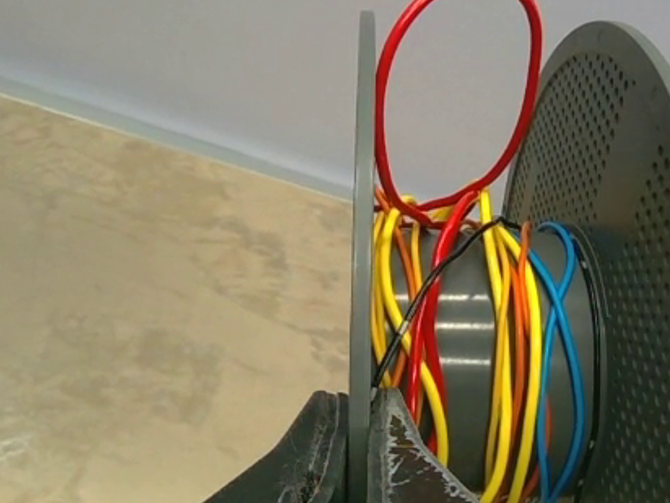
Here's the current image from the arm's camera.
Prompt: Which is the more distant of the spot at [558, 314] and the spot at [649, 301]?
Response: The spot at [558, 314], it's more distant.

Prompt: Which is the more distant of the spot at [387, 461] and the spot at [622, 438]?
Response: The spot at [622, 438], it's more distant.

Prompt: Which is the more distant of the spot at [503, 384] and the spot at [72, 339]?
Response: The spot at [72, 339], it's more distant.

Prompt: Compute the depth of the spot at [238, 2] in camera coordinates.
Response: Roughly 658 mm.

